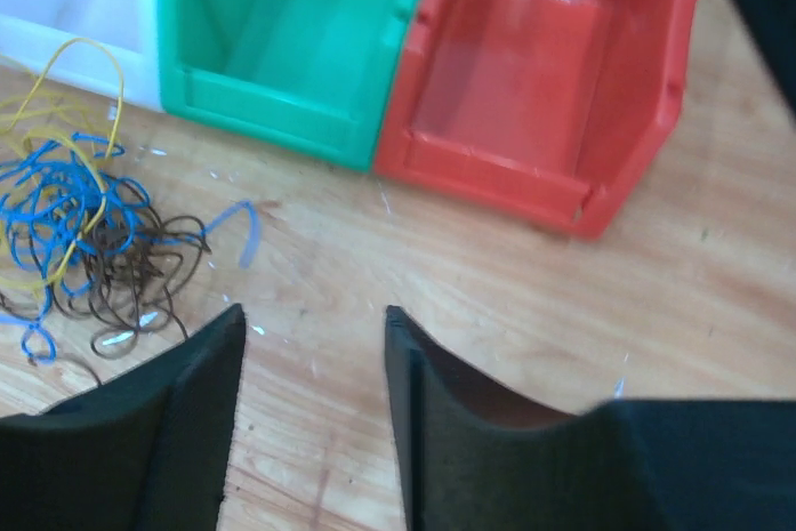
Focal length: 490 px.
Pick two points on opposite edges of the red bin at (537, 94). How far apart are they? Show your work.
Real span ~ 12.0 cm
Opposite edges: (403, 50), (677, 119)
Apparent span = sqrt((677 - 403)**2 + (119 - 50)**2) = 283 px
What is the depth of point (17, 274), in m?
0.282
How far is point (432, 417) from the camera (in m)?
0.078
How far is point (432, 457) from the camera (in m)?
0.078
